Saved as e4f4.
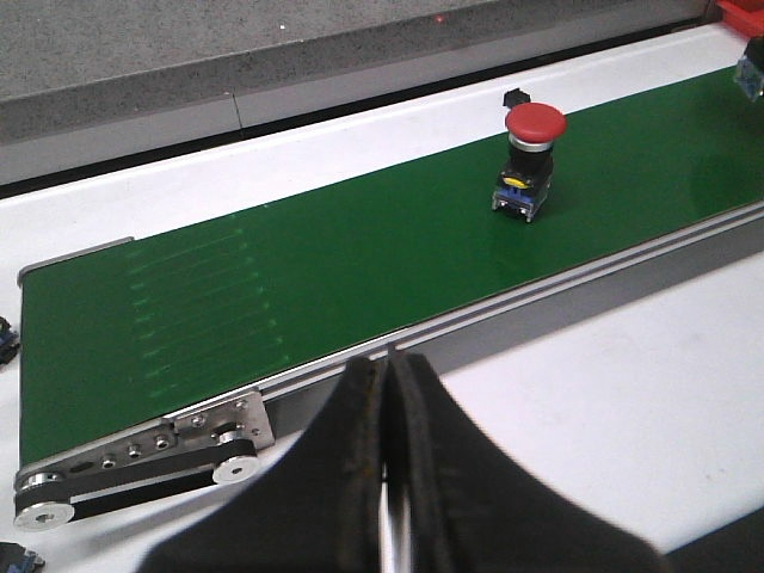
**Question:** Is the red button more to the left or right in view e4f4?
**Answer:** right

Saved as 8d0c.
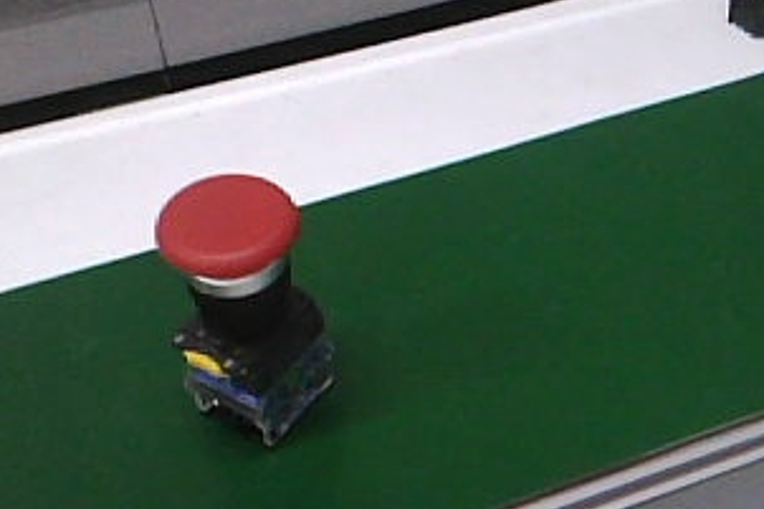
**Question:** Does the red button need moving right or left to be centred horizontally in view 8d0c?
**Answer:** right

